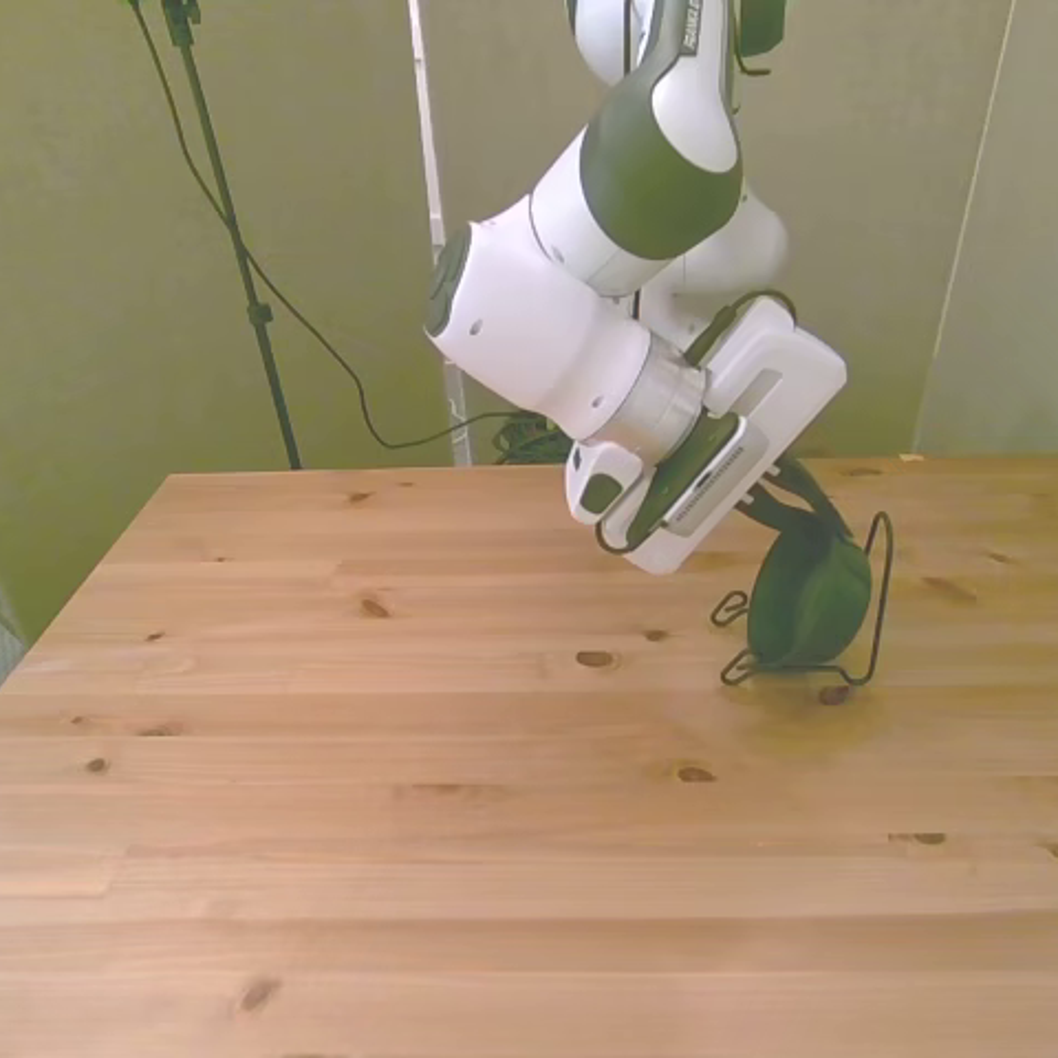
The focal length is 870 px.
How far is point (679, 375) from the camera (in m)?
0.543
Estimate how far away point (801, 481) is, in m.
0.607
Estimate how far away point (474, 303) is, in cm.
49.7
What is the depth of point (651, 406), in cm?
53.5
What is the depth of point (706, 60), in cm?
52.1
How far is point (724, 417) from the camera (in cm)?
57.1
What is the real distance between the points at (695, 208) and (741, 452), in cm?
16.9
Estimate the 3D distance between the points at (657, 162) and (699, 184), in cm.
2.7
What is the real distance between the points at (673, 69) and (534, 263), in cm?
13.3
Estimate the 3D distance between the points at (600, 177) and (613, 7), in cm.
21.0
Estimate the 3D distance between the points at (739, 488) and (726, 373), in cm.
8.7
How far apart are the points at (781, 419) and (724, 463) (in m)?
0.047
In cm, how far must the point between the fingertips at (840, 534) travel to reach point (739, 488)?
10.4
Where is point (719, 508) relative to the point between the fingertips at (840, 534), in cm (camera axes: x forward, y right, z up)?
-4.0, -9.8, 1.9
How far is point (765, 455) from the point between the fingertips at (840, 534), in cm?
10.9
